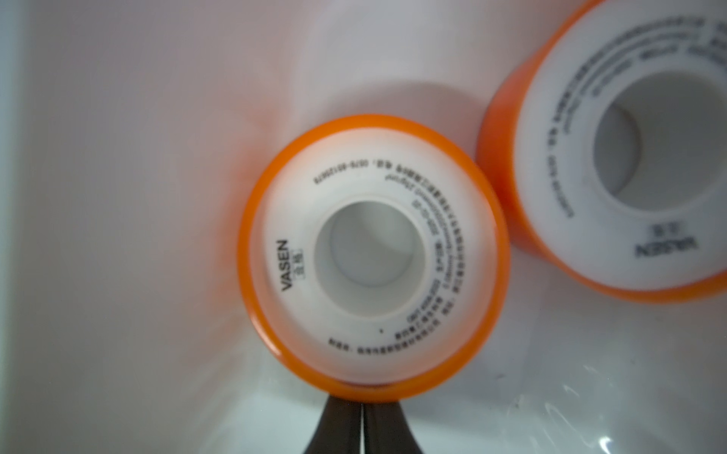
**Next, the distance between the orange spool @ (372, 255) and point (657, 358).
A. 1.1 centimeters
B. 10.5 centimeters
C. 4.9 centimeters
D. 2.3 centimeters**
B

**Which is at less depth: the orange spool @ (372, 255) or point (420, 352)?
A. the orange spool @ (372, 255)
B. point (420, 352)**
B

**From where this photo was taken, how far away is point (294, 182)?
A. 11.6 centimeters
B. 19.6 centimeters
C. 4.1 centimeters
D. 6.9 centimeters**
D

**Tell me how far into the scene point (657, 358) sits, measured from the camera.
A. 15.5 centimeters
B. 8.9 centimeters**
B

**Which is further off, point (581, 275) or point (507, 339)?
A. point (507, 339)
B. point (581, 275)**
A

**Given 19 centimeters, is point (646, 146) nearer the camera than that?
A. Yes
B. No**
A

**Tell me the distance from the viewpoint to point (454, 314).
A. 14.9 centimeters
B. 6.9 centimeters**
B

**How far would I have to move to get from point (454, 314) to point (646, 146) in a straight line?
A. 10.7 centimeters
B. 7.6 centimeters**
B

